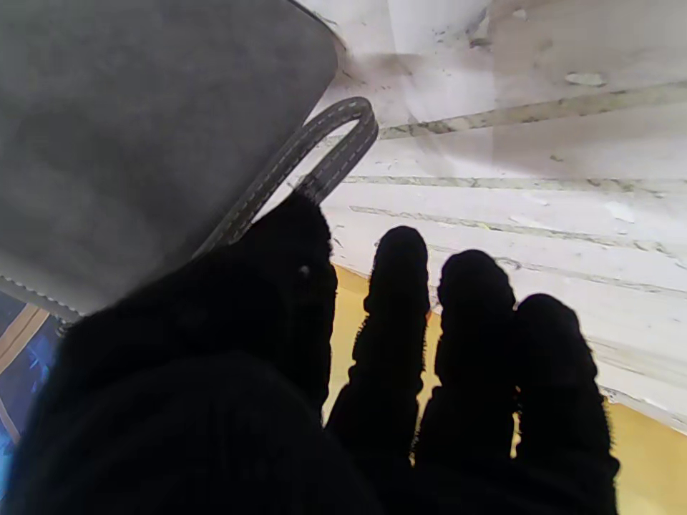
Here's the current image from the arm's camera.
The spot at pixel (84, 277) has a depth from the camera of 12.1cm.
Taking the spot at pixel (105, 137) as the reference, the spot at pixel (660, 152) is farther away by 2.2cm.
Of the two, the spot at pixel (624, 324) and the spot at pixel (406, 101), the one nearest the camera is the spot at pixel (406, 101).
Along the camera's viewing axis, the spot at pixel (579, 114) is 15.1cm out.
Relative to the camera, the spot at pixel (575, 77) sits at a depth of 14.0cm.
